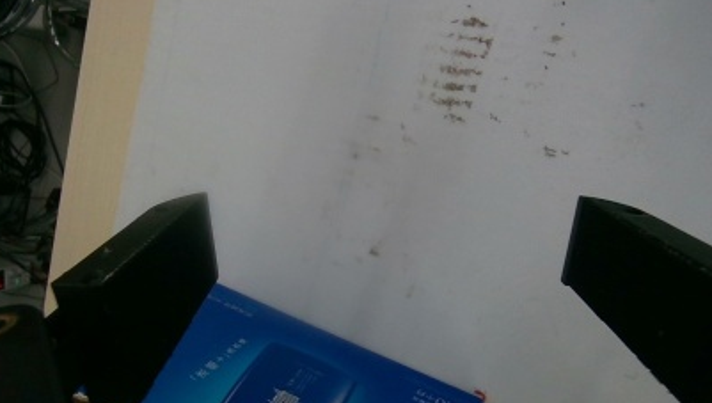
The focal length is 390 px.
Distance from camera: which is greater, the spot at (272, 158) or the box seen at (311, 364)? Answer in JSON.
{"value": "spot at (272, 158)"}
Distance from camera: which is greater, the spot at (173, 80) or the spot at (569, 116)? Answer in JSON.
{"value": "spot at (173, 80)"}
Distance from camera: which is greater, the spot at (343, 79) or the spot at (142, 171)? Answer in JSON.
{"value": "spot at (142, 171)"}
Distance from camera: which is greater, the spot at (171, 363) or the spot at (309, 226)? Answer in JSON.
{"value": "spot at (309, 226)"}
